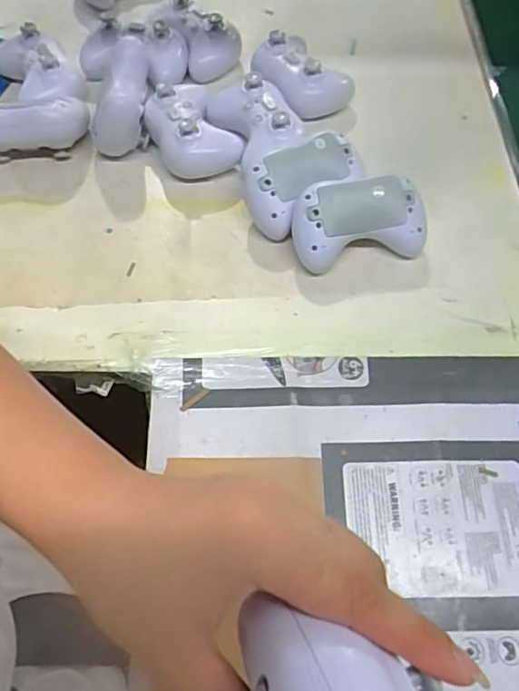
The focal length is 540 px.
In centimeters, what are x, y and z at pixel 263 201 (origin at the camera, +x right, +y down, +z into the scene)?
(0.4, -12.4, 46.8)

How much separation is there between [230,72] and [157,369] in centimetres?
37.3

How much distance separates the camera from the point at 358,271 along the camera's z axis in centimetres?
47.6

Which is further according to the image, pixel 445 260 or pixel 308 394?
pixel 445 260

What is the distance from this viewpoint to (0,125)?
1.623 feet

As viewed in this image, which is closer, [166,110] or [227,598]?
[227,598]

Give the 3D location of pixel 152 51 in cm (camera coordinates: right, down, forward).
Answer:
(-11.1, -30.8, 56.6)

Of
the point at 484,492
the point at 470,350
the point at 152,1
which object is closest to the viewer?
the point at 484,492

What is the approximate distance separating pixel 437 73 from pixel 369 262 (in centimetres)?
30.7

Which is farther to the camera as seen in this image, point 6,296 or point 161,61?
point 161,61

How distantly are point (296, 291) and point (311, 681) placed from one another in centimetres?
34.4

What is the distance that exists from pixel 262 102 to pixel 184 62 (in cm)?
14.1

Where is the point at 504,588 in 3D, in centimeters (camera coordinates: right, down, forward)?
(16.3, 16.2, 35.9)

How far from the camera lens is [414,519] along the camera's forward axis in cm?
37.7

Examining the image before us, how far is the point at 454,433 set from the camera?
404 millimetres

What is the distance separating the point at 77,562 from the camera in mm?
179

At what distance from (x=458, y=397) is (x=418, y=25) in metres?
0.494

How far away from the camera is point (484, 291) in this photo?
462 millimetres

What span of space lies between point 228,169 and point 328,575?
442 millimetres

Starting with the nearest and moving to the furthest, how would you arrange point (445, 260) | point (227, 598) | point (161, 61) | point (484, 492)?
point (227, 598) → point (484, 492) → point (445, 260) → point (161, 61)

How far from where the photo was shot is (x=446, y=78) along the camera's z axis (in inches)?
24.76

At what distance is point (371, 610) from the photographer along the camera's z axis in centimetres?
15.1

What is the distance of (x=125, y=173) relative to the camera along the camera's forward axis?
20.80 inches
